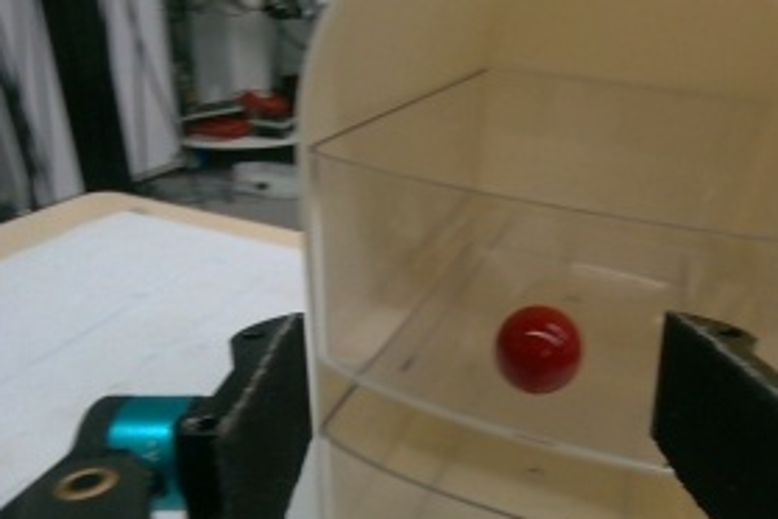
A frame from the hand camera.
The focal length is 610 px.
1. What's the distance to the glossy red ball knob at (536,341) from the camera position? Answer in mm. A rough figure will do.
Roughly 115 mm from the viewpoint.
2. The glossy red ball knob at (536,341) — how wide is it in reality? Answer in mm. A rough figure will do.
Around 16 mm across.
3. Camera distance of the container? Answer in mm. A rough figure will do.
About 263 mm.
